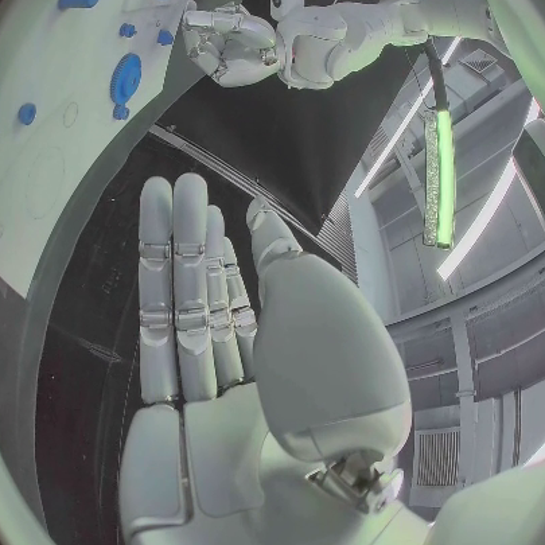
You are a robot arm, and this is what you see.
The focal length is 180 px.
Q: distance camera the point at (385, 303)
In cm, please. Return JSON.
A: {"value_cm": 194.8}
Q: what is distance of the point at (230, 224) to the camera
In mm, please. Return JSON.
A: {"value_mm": 884}
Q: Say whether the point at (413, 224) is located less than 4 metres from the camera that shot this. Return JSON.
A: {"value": true}
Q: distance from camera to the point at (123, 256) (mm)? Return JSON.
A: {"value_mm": 633}
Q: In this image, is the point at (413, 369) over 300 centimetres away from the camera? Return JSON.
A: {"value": false}
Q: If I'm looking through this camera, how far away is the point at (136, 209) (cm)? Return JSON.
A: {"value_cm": 66.6}
